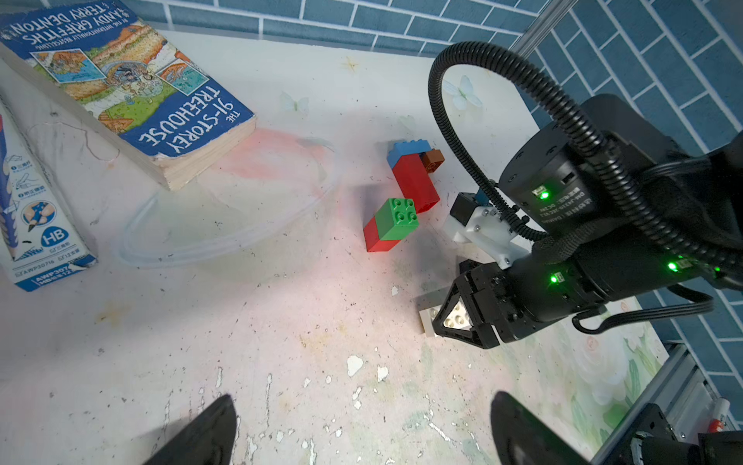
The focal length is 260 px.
<question>How much more must the gripper move forward for its fingers to be level with the green oblong brick at x=396, y=217?</question>
<answer>The axial distance from the jaws to the green oblong brick at x=396, y=217 is 206 millimetres.</answer>
<question>Say whether the arm needs to shift left or right to align with the green oblong brick at x=396, y=217.</question>
<answer>Horizontally, the green oblong brick at x=396, y=217 is offset from the gripper to the right.</answer>
